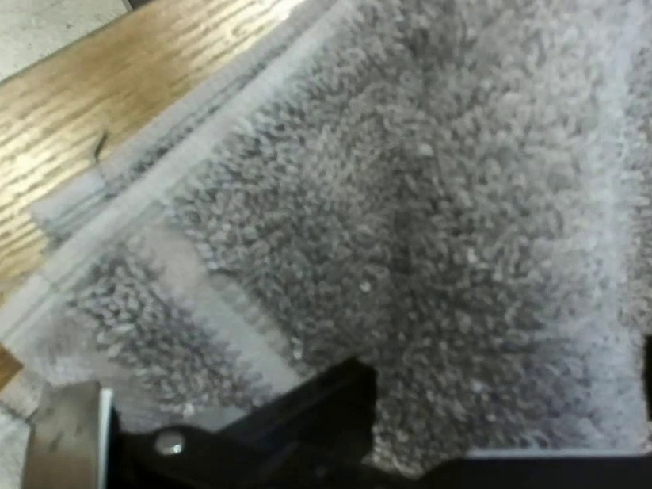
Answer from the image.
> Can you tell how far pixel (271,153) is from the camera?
13.0 centimeters.
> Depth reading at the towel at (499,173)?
11.1 centimeters.
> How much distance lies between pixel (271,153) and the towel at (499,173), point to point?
5.0 centimeters.
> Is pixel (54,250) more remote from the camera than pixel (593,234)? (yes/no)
Yes.
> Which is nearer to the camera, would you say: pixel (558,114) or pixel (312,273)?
Pixel (558,114).
